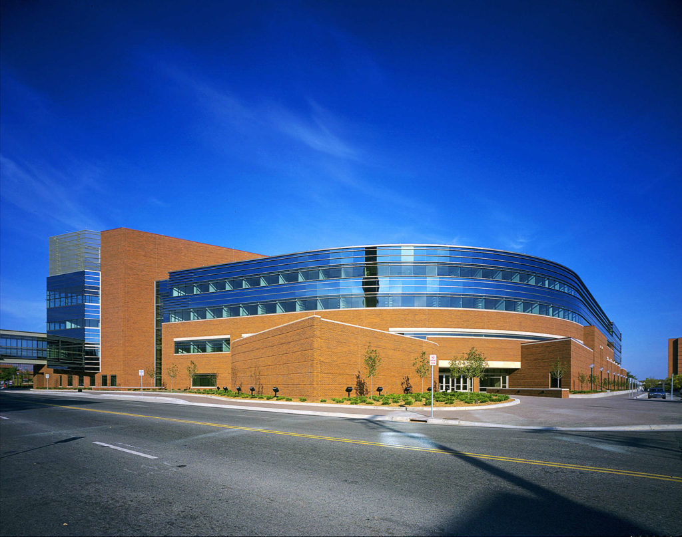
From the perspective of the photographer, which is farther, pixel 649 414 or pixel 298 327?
pixel 298 327

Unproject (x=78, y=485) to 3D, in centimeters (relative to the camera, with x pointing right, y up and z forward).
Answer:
(-444, -368, 784)

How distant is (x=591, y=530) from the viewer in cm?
545

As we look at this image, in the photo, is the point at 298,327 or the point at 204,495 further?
the point at 298,327

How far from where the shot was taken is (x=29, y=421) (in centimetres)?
1894

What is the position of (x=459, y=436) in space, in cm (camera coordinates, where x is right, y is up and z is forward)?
(346, -490, 1345)

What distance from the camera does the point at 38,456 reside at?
10719 mm

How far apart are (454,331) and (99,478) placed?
47.5 meters

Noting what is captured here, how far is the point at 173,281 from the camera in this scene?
65.6 metres

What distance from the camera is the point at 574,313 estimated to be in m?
66.7

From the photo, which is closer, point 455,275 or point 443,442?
point 443,442

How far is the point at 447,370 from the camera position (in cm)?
5481

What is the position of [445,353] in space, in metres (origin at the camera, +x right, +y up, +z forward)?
(11.71, -9.52, 51.59)

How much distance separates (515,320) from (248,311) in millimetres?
32708

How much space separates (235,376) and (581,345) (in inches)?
1590

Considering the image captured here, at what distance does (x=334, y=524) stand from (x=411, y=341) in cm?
3660

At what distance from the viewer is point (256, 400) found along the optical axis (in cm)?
3102

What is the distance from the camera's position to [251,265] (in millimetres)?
59406

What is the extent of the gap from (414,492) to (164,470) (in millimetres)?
4837

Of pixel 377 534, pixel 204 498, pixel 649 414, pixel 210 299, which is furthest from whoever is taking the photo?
pixel 210 299

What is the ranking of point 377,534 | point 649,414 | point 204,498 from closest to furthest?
point 377,534 < point 204,498 < point 649,414

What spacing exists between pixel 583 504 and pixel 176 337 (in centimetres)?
6277

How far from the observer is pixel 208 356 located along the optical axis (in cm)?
5875
